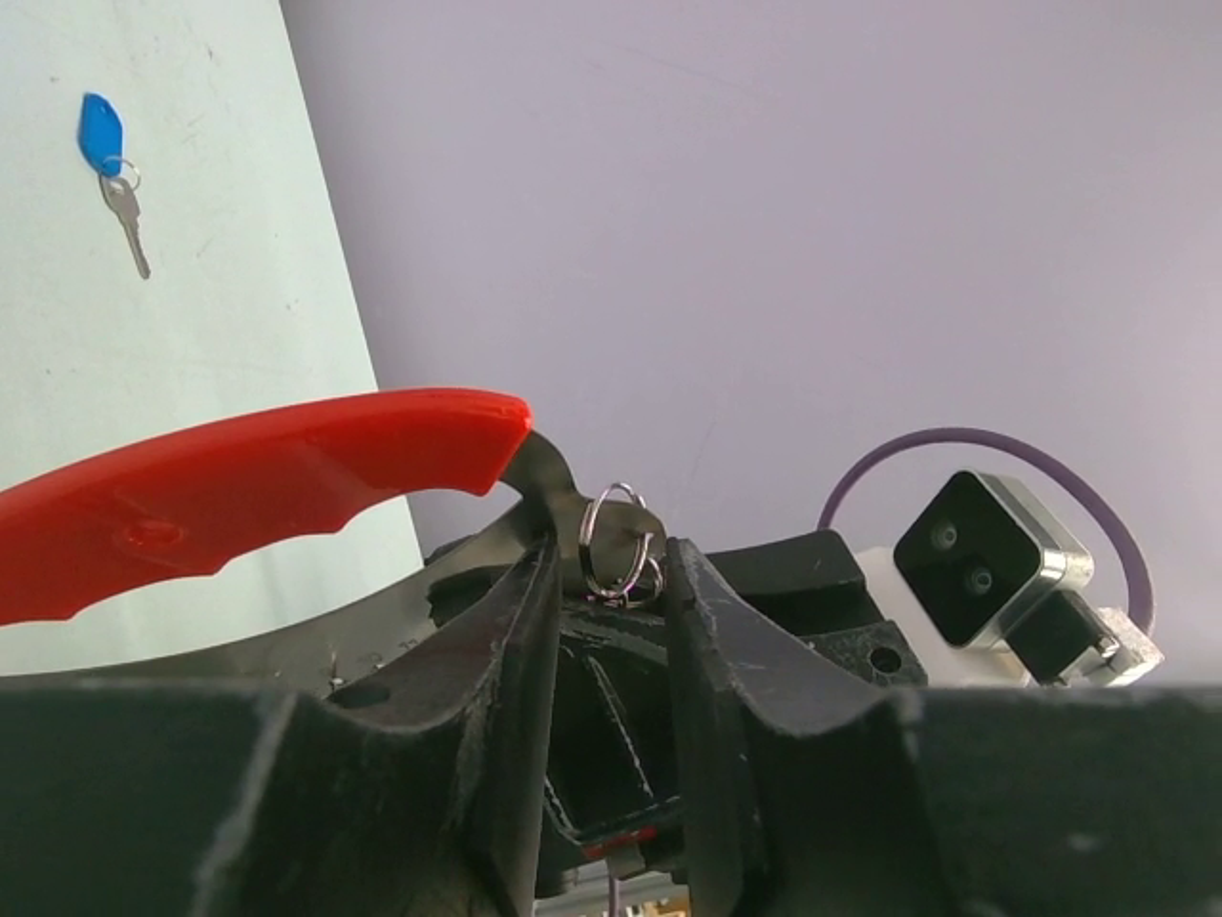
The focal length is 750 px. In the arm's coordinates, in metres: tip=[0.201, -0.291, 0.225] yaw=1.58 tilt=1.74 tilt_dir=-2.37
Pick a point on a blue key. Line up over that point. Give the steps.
Blue key: pixel (100, 134)
Where the gripper would land: (311, 627)
Offset right in the image ≈ -0.220 m
Offset up in the image ≈ 0.244 m
Image right, in the arm's axes = (cos(yaw), sin(yaw)) = (cos(1.58), sin(1.58)) = (-0.009, 1.000)
Image up, in the arm's axes = (-sin(yaw), cos(yaw)) = (-1.000, -0.009)
Move = offset right × image right + offset up × image up = -0.220 × (-0.009, 1.000) + 0.244 × (-1.000, -0.009) = (-0.242, -0.222) m
New position = tip + move = (0.201, -0.291) + (-0.242, -0.222) = (-0.041, -0.513) m
Distance to move = √((-0.242)² + (-0.222)²) = 0.328 m
Lined up to begin with (within 0.02 m)? 0.328 ≥ 0.02, so no
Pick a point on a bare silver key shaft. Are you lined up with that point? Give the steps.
Bare silver key shaft: pixel (117, 190)
Where the gripper would land: (311, 627)
Offset right in the image ≈ -0.193 m
Offset up in the image ≈ 0.246 m
Image right, in the arm's axes = (cos(yaw), sin(yaw)) = (cos(1.58), sin(1.58)) = (-0.009, 1.000)
Image up, in the arm's axes = (-sin(yaw), cos(yaw)) = (-1.000, -0.009)
Move = offset right × image right + offset up × image up = -0.193 × (-0.009, 1.000) + 0.246 × (-1.000, -0.009) = (-0.244, -0.195) m
New position = tip + move = (0.201, -0.291) + (-0.244, -0.195) = (-0.043, -0.486) m
Distance to move = √((-0.244)² + (-0.195)²) = 0.312 m
Lined up (within 0.02 m)? 0.312 ≥ 0.02, so no
